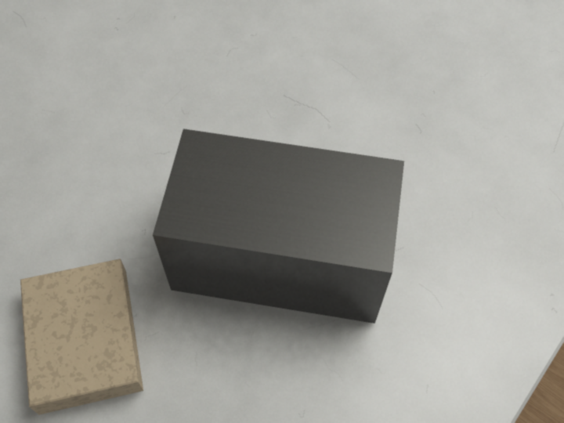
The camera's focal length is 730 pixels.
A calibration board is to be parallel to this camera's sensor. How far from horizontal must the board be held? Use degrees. Roughly 29 degrees.
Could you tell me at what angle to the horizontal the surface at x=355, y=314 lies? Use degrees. Roughly 90 degrees.
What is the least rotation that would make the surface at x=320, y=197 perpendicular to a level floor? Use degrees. Roughly 90 degrees.
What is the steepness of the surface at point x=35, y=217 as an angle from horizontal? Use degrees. Roughly 0 degrees.
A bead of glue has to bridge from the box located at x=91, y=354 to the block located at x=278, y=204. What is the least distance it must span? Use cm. Roughly 2.5 cm.
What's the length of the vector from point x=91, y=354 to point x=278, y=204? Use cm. Roughly 13.7 cm.
